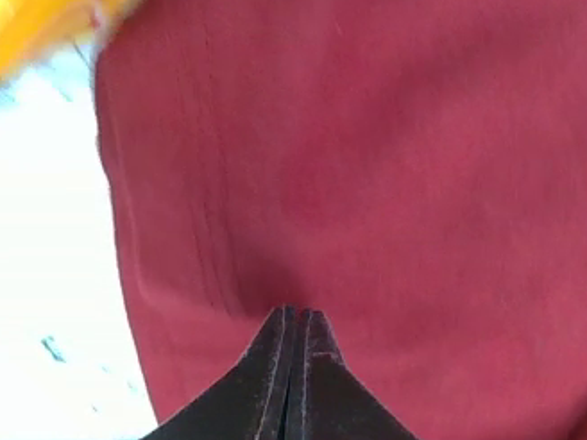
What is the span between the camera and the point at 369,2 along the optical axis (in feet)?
0.439

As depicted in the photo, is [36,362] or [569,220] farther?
[36,362]

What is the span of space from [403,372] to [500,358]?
0.025 m

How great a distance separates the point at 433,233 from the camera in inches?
6.24

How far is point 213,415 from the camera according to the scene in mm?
90

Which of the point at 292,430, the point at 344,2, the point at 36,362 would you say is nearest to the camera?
the point at 292,430

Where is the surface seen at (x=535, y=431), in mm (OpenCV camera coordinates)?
(64, 56, 181)

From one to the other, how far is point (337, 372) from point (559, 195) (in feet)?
0.258

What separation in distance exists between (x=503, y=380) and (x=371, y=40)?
0.093 meters

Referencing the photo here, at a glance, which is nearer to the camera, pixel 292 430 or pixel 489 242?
pixel 292 430

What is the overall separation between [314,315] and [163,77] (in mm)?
55

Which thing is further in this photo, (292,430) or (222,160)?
(222,160)

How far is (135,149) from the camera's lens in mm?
146

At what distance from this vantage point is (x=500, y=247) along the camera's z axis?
6.34 inches

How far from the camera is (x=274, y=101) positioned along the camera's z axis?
137 mm

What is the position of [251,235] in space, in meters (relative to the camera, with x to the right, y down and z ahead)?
(-0.009, 0.003, 0.152)

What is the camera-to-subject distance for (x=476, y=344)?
6.72 inches

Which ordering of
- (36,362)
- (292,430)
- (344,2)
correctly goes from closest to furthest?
(292,430), (344,2), (36,362)

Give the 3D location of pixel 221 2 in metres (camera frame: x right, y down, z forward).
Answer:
(-0.013, -0.039, 0.128)

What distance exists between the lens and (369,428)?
84 millimetres

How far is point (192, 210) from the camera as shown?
0.493 ft

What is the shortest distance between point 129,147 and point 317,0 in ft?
0.160
